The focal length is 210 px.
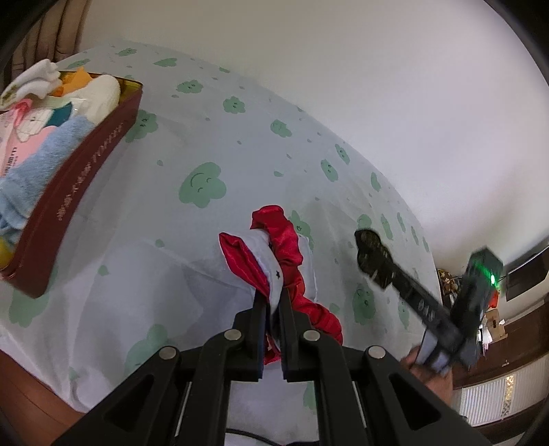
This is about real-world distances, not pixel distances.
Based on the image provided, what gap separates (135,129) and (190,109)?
0.101 m

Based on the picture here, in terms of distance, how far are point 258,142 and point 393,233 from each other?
0.352m

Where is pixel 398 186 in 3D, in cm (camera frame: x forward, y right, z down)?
(57.9, 41.6, -16.2)

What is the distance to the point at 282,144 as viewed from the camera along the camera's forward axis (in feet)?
1.070

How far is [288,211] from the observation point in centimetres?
25.3

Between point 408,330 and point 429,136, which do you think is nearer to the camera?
point 408,330

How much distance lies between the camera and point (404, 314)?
302mm

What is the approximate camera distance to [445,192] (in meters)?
0.536

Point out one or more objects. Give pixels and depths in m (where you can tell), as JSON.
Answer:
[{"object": "dark red box", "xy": [79, 191]}, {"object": "blue towel", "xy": [37, 171]}, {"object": "pale cloth", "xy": [205, 137], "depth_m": 0.240}, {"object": "green light", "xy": [493, 281]}]

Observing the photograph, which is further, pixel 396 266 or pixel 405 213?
pixel 405 213

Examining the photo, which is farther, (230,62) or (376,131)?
(376,131)

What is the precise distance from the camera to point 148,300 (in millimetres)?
126

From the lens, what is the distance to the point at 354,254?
0.947 feet

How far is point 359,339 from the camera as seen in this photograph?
0.216 m

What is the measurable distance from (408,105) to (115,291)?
2.089ft

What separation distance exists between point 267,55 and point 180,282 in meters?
0.497

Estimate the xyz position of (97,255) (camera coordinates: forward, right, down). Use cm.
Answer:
(11.6, -12.7, 1.4)

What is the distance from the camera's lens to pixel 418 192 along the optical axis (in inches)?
22.59
